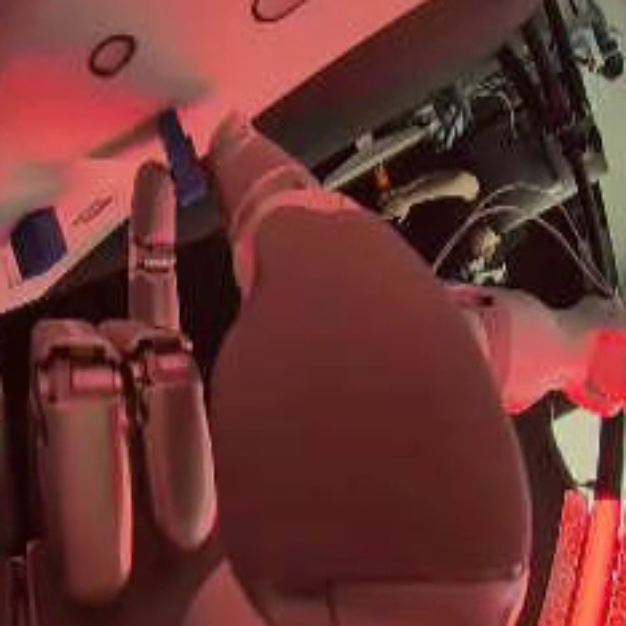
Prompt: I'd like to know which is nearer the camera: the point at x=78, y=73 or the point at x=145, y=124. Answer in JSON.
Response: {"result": "point at x=78, y=73"}

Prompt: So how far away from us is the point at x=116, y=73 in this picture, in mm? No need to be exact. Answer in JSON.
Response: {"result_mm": 71}

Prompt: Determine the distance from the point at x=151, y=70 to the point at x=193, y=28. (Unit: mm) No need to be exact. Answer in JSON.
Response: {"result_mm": 15}

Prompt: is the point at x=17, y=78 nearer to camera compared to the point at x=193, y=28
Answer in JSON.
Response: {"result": true}

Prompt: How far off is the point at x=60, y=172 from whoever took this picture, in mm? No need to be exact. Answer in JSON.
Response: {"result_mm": 96}

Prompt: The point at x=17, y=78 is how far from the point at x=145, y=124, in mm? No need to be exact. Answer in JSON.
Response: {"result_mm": 61}

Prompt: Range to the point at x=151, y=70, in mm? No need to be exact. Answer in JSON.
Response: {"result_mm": 81}

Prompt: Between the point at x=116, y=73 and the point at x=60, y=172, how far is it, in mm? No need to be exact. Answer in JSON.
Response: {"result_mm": 46}

